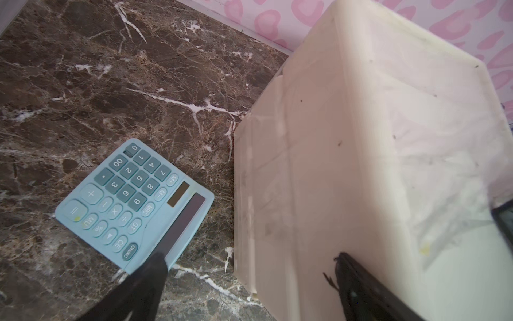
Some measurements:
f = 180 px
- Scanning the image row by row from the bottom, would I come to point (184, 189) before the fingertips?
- No.
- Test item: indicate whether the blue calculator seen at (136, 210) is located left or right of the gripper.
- Left.
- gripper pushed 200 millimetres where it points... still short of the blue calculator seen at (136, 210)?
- No.
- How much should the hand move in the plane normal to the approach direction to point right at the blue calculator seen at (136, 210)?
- Left by 134 millimetres and down by 56 millimetres.
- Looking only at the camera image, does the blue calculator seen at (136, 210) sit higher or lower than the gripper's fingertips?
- Higher.
